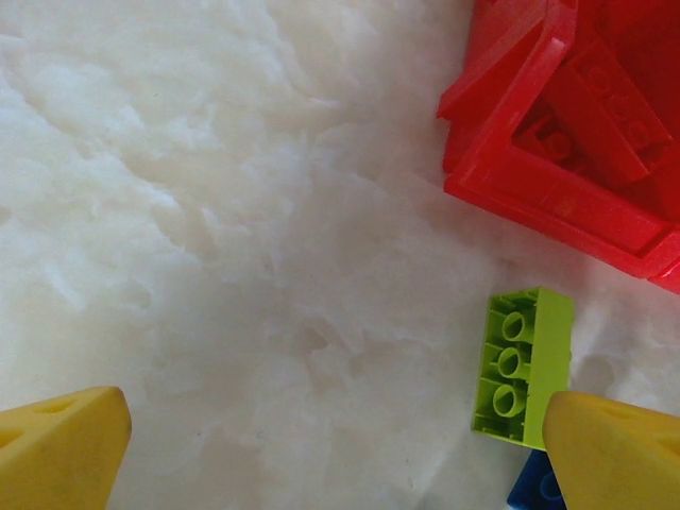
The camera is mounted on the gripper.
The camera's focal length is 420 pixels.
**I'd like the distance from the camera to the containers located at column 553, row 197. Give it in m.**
0.174

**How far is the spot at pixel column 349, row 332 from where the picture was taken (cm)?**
17.5

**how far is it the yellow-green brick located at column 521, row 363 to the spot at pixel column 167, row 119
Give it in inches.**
6.9

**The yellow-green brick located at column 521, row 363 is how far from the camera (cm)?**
17.2

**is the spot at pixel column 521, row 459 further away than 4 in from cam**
yes

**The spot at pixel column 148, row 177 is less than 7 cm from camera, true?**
no

